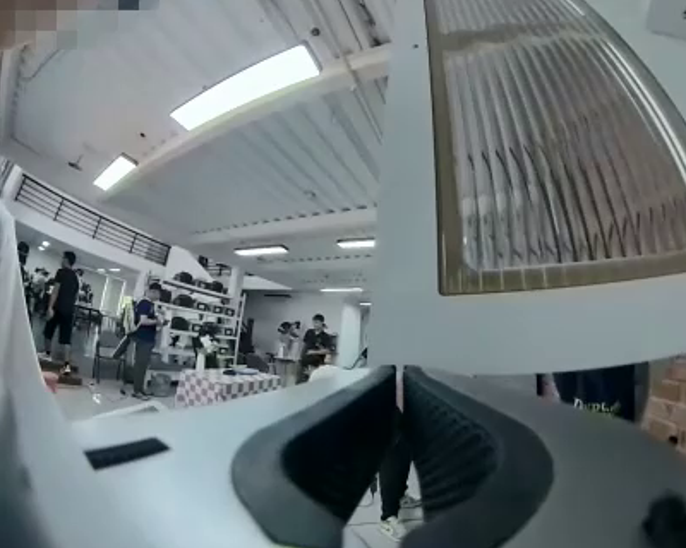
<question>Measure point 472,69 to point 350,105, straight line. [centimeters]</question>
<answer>Roughly 194.1 centimeters.</answer>
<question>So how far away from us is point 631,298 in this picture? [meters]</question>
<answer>Close to 0.091 meters.</answer>
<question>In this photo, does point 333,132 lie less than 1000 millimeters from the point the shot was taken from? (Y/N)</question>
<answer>N</answer>
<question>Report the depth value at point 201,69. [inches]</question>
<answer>Close to 60.9 inches.</answer>
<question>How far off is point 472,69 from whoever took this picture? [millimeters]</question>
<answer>Looks like 184 millimeters.</answer>
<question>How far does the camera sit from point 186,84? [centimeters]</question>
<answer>Roughly 169.4 centimeters.</answer>
